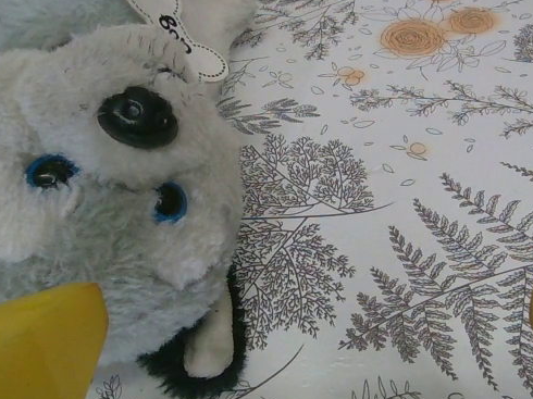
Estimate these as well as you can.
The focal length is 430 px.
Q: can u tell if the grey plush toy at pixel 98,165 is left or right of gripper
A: That's left.
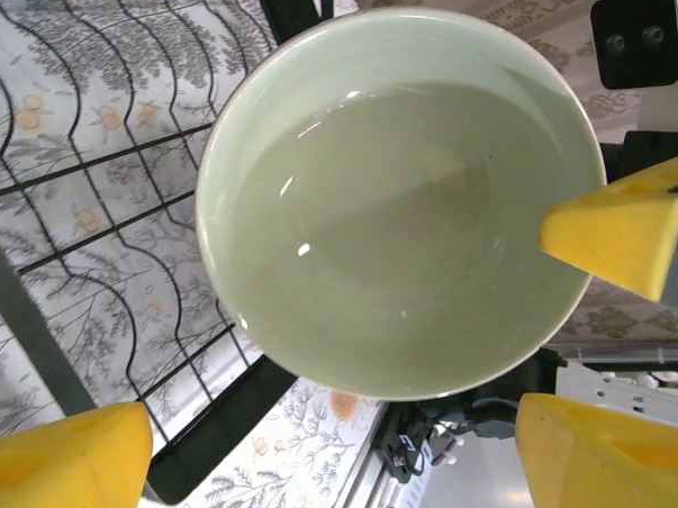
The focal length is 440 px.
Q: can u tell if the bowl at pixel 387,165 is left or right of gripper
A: That's right.
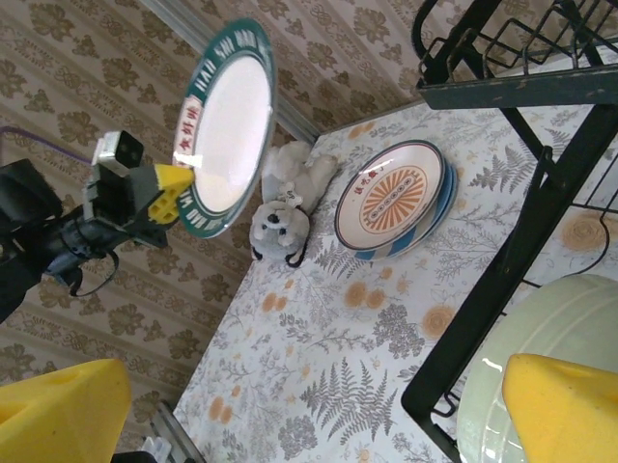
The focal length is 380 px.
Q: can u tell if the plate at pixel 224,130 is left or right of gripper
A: That's left.
